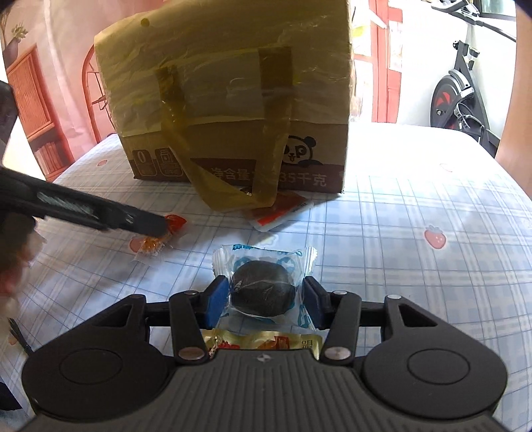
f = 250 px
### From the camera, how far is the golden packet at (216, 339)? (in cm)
13.5 centimetres

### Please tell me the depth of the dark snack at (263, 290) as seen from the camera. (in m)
0.129 metres

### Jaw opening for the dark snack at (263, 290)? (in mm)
35 millimetres

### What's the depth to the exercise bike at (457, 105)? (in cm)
62.3 centimetres

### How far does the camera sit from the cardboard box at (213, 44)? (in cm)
17.4 centimetres

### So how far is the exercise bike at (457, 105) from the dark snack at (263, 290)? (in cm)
98.0 centimetres

